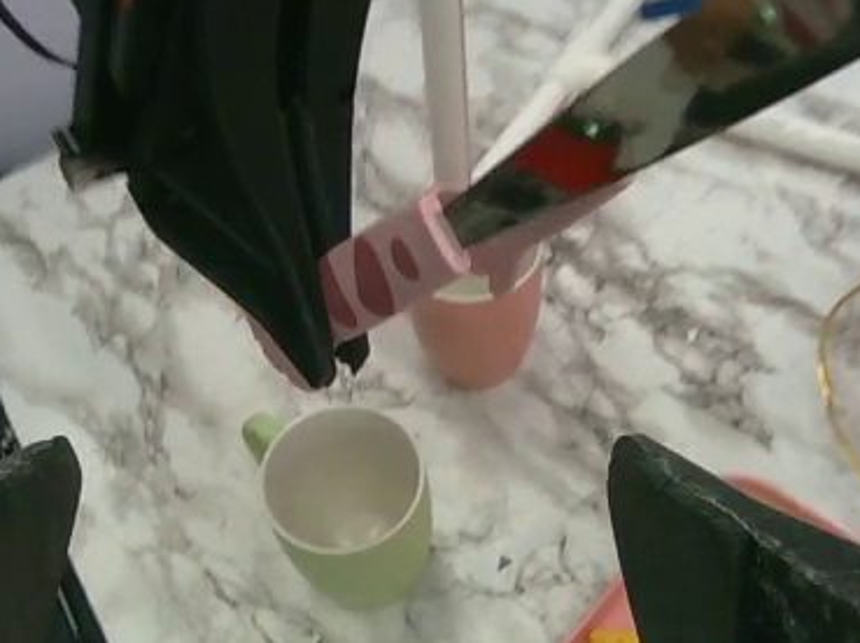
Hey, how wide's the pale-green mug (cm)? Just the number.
7.9
